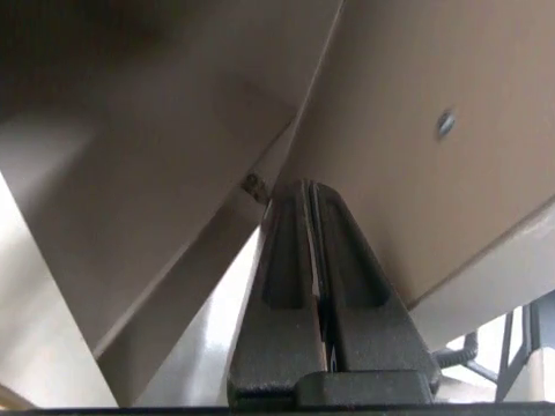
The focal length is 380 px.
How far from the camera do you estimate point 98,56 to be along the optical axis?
422mm

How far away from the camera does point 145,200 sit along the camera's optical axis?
350 mm

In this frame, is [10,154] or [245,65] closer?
[10,154]

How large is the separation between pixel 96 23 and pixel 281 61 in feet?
0.766

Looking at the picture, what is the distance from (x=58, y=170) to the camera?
326 millimetres

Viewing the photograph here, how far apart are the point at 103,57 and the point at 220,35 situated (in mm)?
136

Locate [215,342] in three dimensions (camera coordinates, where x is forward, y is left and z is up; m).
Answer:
(0.672, 0.110, -0.241)

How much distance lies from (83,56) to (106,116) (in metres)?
0.102

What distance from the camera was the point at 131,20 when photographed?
0.475 meters

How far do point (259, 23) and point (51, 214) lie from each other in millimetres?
294

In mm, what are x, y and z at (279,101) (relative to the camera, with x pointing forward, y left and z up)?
(482, -3, 136)

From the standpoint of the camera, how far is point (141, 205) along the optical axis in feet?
1.133

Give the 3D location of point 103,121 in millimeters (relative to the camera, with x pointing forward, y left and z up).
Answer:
(360, 165, 82)

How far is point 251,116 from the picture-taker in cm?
44.7

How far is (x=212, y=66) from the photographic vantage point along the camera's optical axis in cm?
48.1

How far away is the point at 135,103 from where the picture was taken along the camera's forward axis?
39.4cm

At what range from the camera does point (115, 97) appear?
387 millimetres

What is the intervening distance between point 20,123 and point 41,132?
20 millimetres

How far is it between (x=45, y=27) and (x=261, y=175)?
12.90 inches
